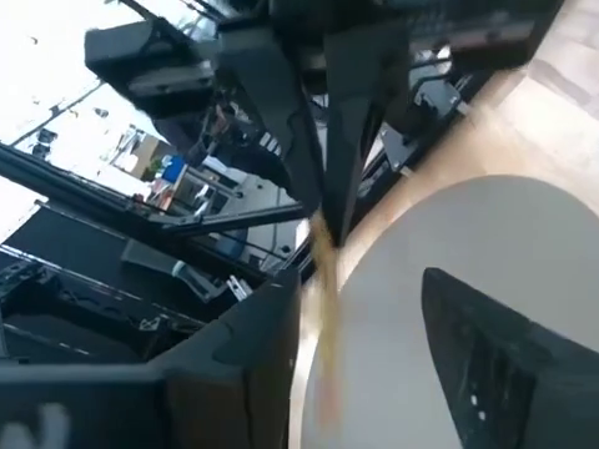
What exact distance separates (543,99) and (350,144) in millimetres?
332

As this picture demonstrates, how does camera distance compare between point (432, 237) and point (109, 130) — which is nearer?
point (432, 237)

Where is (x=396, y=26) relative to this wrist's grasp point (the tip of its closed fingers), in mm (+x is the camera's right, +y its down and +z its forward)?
(16, -88, 33)

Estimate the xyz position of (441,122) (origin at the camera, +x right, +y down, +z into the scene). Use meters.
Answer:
(0.182, -0.130, 0.509)

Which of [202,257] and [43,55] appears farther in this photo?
[43,55]

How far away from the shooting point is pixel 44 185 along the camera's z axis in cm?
57.4

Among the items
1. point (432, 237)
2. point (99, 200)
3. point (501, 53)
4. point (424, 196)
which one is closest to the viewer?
point (501, 53)

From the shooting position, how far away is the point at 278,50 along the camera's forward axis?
150mm

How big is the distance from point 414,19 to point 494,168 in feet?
0.936

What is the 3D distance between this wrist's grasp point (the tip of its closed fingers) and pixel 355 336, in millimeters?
389

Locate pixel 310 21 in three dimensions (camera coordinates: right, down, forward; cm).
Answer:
(0.4, -7.9, 15.7)

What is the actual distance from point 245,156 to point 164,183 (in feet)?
8.273

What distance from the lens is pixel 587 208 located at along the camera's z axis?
0.938ft

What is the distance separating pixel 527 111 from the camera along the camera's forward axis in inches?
15.52

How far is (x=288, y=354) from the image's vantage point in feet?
0.292

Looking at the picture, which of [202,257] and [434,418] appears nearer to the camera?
[434,418]

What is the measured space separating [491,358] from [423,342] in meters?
0.325

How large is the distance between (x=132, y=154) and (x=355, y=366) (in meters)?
4.144

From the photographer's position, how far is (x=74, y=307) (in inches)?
31.96

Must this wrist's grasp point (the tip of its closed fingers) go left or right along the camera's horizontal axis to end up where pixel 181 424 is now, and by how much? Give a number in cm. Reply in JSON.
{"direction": "left", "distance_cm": 2.9}

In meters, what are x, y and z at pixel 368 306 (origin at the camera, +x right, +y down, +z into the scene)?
(0.084, 0.098, 0.484)

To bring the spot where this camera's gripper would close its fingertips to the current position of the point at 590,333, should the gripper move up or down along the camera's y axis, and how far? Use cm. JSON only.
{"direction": "down", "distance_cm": 5.1}

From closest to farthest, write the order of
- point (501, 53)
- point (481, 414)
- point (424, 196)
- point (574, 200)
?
point (481, 414) < point (501, 53) < point (574, 200) < point (424, 196)

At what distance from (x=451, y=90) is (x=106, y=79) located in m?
0.442

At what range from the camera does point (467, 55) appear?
177mm

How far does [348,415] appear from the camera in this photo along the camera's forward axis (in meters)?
0.418

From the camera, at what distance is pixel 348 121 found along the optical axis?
0.151 m
